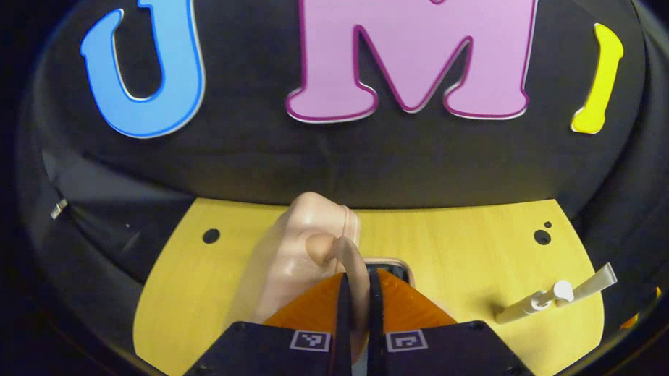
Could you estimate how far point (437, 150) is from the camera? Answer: about 35.2 centimetres
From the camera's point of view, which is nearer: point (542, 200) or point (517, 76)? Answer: point (517, 76)
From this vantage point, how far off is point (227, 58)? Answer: about 23.1 centimetres
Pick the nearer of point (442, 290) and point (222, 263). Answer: point (442, 290)
